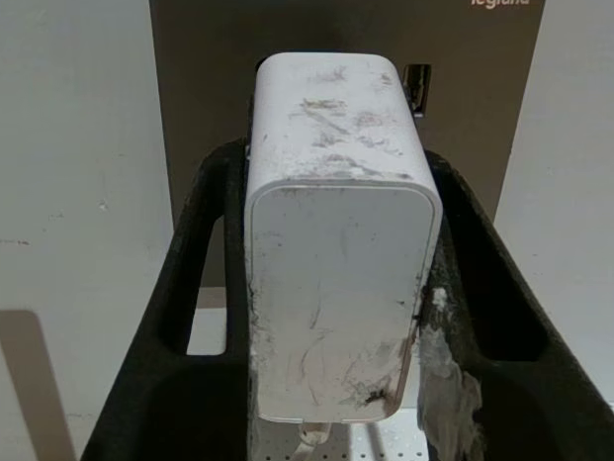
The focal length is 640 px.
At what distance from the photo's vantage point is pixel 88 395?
215 mm

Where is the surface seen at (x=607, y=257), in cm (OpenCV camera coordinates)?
(8.7, 0.8, 19.3)

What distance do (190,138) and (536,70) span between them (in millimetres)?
85

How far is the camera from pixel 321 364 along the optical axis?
0.388ft

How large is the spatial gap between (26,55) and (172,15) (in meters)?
0.040

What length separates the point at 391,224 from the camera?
0.100 metres

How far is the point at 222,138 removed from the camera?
149 millimetres

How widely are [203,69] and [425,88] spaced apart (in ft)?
0.166

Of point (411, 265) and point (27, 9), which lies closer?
point (411, 265)

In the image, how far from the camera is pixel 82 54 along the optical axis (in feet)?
0.479

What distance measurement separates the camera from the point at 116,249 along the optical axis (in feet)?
0.590

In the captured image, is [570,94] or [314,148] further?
[570,94]

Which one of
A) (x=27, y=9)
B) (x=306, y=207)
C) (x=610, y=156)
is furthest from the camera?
(x=610, y=156)

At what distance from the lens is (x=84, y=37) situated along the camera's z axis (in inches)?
5.65

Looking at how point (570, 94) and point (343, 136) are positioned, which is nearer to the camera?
point (343, 136)

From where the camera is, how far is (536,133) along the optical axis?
166 mm

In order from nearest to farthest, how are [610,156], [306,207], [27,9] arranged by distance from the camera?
[306,207]
[27,9]
[610,156]

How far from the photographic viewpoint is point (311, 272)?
0.105 m

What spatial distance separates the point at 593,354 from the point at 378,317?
13.5 centimetres

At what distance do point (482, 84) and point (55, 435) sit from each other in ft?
0.604

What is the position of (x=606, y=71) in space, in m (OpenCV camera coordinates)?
(0.072, -0.039, 0.158)

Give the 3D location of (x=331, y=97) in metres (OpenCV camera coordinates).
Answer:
(0.004, -0.023, 0.112)

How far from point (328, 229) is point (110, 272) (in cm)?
10.5
